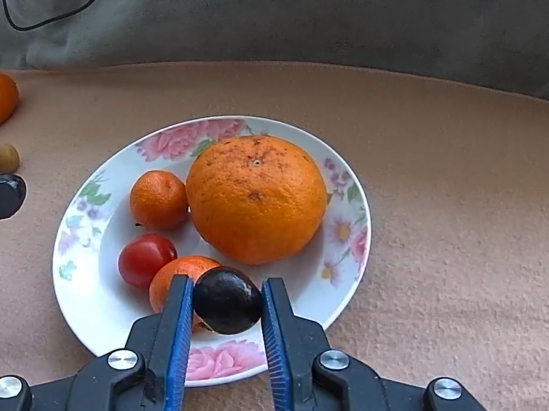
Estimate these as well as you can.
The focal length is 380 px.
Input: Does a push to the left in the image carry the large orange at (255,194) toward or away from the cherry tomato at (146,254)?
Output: Toward
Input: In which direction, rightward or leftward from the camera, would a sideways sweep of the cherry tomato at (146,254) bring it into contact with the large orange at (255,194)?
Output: Rightward
